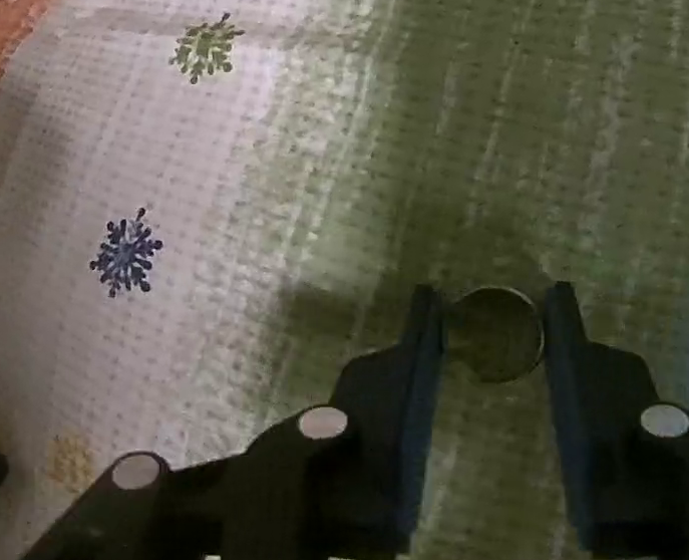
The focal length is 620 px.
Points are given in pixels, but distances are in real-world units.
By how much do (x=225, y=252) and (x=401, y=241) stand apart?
0.04 meters

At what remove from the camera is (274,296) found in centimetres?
13.5

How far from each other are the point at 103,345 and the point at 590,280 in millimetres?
117

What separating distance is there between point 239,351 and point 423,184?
0.06m

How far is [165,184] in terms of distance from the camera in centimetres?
15.1

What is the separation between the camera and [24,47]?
0.18 metres

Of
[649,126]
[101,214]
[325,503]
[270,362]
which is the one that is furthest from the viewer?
[101,214]

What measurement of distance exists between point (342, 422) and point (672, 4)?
0.11 meters

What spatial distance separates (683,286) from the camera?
0.350ft

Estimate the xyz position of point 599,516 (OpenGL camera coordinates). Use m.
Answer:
(0.029, -0.030, -0.067)

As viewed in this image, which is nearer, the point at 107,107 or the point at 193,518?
the point at 193,518

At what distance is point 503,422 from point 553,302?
2.6cm

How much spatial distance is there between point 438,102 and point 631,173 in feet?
0.15

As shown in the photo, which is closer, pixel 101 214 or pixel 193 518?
pixel 193 518

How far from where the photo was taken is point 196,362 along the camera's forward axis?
140 millimetres

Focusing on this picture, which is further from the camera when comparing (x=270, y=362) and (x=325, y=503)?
(x=270, y=362)

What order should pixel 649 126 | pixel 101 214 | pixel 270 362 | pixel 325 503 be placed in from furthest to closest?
pixel 101 214, pixel 270 362, pixel 649 126, pixel 325 503

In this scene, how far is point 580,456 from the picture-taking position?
0.08m

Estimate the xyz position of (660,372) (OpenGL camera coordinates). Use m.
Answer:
(0.059, -0.020, -0.106)

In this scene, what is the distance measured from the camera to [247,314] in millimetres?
137

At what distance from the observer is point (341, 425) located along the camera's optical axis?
0.09 m

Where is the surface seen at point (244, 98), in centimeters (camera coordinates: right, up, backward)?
(-2.6, 4.3, -14.7)

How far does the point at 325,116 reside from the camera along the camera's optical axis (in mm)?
139
